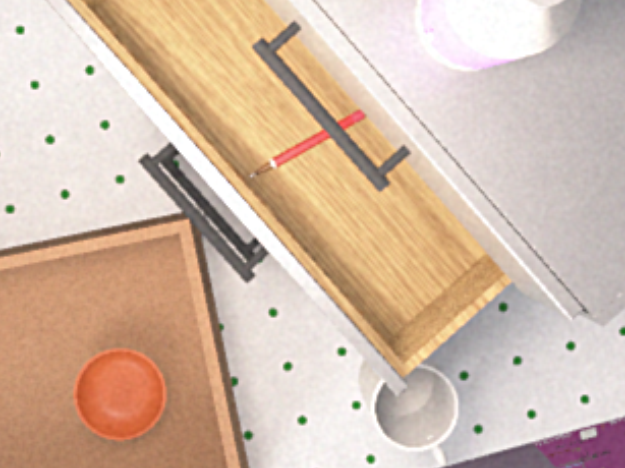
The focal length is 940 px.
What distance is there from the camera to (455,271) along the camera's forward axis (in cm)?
86.5

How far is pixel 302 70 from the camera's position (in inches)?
32.95

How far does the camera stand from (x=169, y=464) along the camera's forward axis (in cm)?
100.1

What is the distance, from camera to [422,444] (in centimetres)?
91.7

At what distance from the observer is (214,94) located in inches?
32.83

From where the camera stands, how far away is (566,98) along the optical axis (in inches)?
23.95

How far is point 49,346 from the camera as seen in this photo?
3.213ft

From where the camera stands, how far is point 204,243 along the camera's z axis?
982mm
